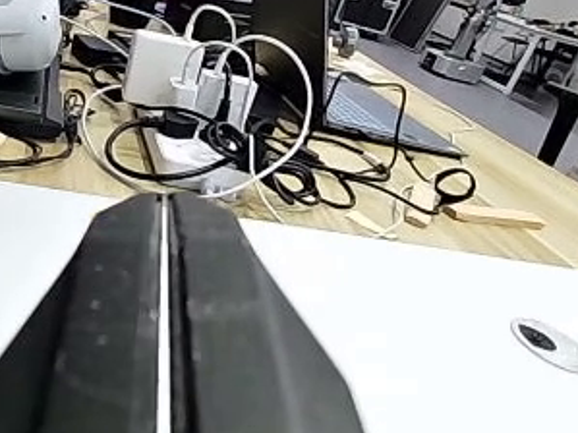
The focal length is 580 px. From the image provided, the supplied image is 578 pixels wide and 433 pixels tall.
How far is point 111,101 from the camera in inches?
26.18

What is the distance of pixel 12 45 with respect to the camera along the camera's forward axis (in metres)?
0.507

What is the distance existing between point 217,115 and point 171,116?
4.7 centimetres

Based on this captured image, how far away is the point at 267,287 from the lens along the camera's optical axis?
0.233ft

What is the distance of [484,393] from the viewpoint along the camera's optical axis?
416mm

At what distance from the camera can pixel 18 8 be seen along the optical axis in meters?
0.503

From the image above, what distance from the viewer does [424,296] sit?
0.507m

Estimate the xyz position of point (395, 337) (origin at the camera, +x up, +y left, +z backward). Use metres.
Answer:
(-0.084, -0.071, -0.436)

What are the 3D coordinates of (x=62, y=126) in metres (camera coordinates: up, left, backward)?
(0.085, 0.212, -0.519)

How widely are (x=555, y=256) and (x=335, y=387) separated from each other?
2.328 ft

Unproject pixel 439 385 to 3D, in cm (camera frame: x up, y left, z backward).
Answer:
(-10.7, -9.2, -40.4)

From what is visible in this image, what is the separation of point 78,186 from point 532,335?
382 mm

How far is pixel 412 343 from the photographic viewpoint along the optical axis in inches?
17.28

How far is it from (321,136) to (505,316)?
0.385 metres

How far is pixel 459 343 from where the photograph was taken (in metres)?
0.461

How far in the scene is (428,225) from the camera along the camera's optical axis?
0.682 meters
